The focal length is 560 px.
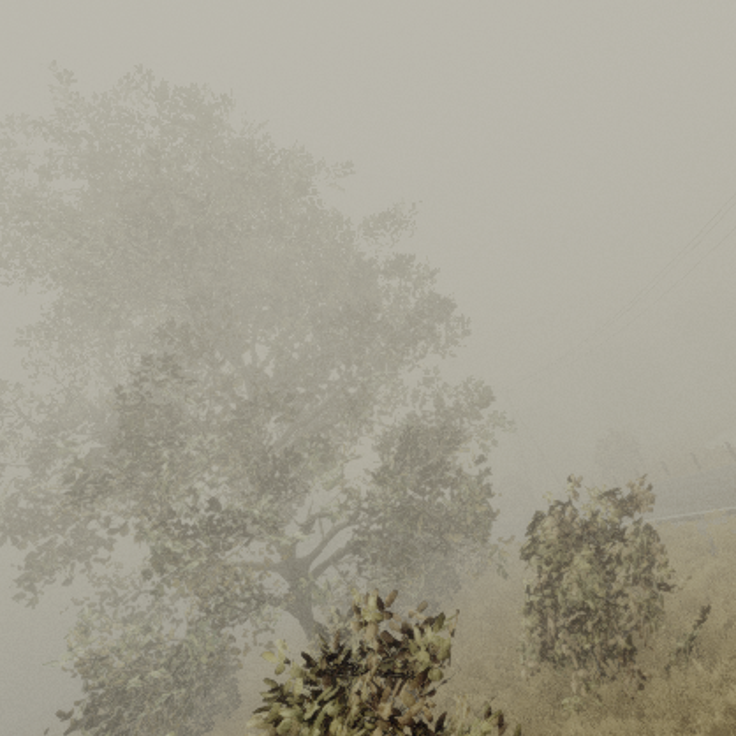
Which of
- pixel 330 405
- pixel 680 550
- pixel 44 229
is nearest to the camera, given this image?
pixel 680 550

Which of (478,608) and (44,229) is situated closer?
(44,229)

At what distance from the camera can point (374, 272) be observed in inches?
767

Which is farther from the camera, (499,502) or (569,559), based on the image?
(499,502)

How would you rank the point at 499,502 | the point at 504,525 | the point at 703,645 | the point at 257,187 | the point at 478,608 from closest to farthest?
the point at 703,645 → the point at 257,187 → the point at 478,608 → the point at 504,525 → the point at 499,502

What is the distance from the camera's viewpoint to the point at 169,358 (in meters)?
12.9

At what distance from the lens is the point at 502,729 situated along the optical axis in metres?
5.10

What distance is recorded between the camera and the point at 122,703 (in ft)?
43.8

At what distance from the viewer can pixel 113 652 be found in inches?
492

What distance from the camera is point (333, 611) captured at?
12.1 meters

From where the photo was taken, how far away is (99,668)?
12.9m

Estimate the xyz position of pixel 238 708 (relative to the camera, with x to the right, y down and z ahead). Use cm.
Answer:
(-399, 1082, 1944)

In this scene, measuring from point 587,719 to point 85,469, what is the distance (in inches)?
437

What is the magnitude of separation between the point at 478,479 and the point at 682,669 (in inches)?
275

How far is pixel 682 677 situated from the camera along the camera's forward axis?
7.94m

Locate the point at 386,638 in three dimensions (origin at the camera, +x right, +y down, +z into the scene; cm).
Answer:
(18, 217, 474)

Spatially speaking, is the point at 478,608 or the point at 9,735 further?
the point at 9,735

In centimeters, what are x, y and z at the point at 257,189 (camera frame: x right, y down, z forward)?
(-341, -573, 1798)
